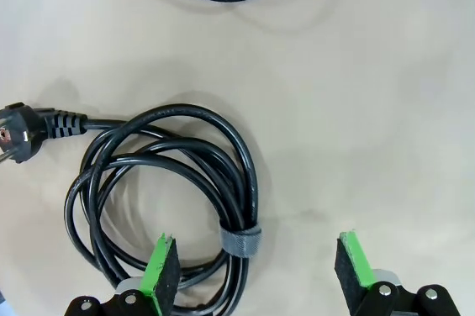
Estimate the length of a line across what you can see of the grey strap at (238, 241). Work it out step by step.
Real size ~ 1.9 cm
Opposite edges: (222, 244), (259, 239)
Size in pixels = sqrt((259 - 222)**2 + (244 - 239)**2) = 37 px
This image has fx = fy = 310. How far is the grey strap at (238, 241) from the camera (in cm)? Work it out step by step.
Depth = focal length * real size / size in pixels = 310 * 1.9 / 37 = 15.9 cm
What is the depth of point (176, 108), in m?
0.146
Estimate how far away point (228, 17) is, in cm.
14.3
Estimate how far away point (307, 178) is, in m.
0.162
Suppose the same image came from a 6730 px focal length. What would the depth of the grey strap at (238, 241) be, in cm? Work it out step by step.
Depth = focal length * real size / size in pixels = 6730 * 1.9 / 37 = 345.6 cm
